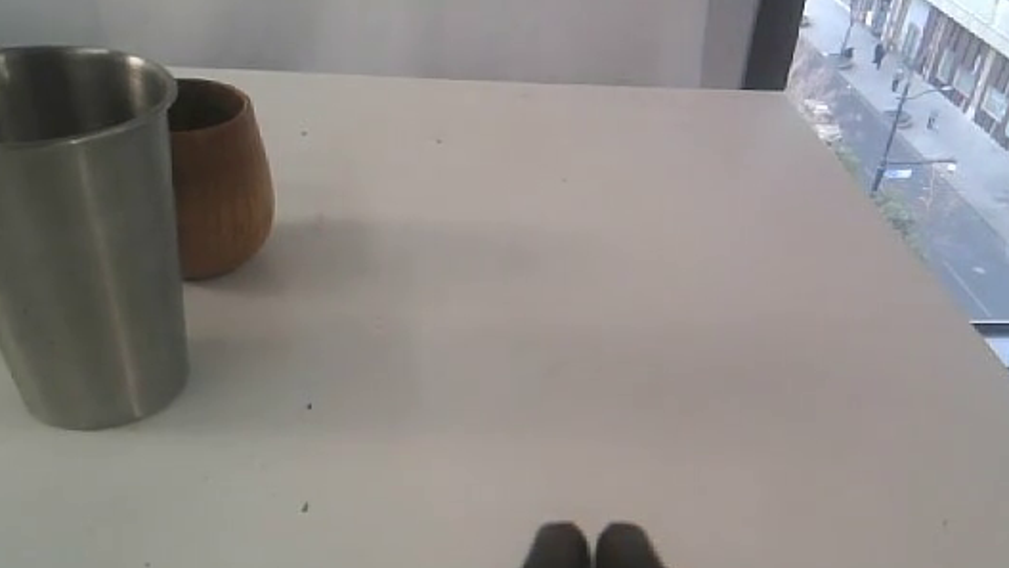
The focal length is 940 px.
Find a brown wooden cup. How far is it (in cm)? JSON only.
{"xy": [218, 174], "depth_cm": 45.1}
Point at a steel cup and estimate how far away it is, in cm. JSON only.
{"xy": [73, 236], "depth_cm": 33.2}
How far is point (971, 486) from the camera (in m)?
0.420
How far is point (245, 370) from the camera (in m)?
0.433
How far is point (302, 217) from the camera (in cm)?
56.0
